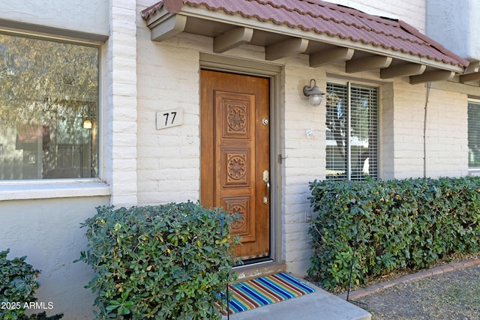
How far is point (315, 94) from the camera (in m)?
4.719
